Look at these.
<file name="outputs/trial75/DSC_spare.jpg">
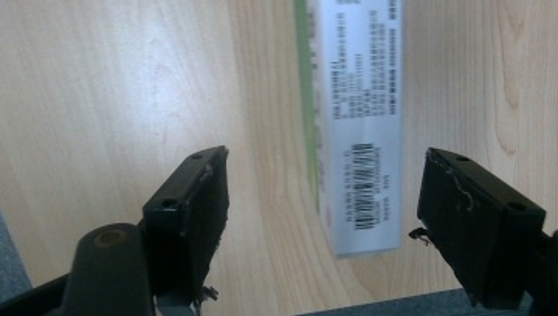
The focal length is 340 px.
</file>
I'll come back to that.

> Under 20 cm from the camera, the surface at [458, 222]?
Yes.
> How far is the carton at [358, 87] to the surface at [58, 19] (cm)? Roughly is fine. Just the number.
18
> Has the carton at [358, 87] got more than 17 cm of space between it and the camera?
No.
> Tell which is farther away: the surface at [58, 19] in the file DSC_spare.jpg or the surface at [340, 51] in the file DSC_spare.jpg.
surface at [58, 19] in the file DSC_spare.jpg
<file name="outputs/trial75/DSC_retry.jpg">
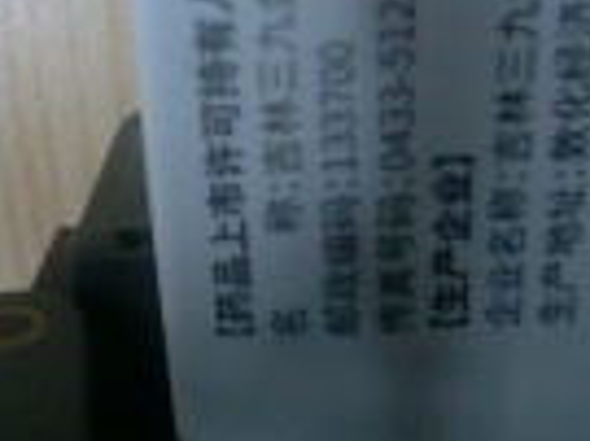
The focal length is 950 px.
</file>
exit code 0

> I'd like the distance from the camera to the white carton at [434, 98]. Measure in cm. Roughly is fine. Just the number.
6
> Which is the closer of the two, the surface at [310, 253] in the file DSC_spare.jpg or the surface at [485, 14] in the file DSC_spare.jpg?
surface at [485, 14] in the file DSC_spare.jpg
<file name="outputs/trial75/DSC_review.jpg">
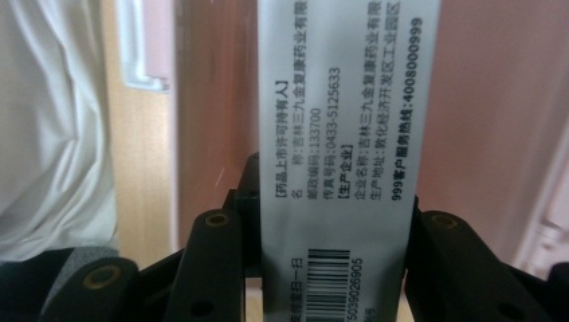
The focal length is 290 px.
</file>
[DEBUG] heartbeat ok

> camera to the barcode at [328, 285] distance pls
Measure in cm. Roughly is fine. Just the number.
7
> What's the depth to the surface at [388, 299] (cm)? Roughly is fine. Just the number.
7
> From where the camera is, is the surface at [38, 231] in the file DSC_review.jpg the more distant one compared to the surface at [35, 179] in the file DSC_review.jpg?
Yes.
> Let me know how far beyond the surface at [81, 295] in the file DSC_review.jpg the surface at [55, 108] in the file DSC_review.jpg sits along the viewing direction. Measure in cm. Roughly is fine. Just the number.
17
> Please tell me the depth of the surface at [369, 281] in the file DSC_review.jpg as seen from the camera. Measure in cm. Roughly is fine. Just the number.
7
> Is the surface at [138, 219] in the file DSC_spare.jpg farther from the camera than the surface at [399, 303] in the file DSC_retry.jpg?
Yes.
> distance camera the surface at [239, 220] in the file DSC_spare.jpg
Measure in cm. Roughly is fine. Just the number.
24
